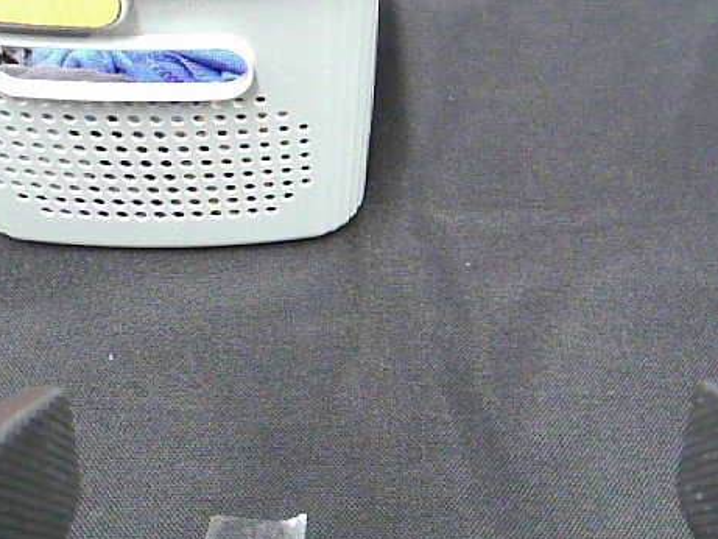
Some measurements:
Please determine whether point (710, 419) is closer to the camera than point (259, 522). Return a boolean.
True

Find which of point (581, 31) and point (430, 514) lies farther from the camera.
Point (581, 31).

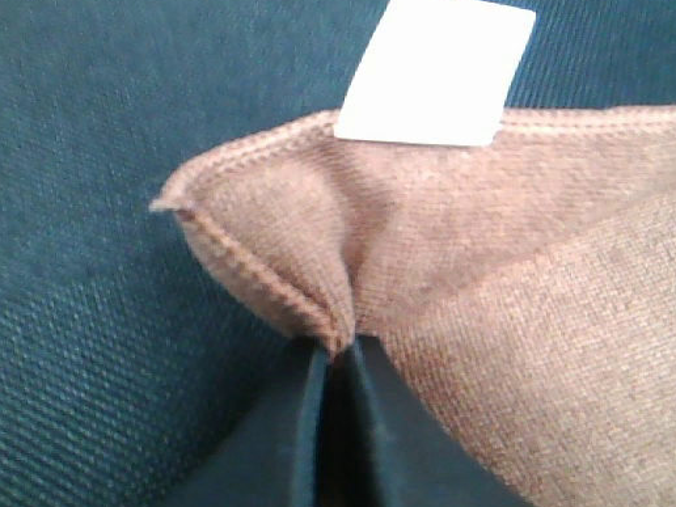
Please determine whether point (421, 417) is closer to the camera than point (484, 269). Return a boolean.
True

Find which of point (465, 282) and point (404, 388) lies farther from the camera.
Point (465, 282).

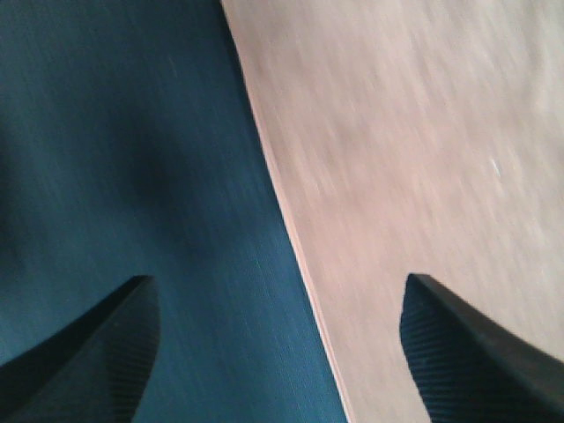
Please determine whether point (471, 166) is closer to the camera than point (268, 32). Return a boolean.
False

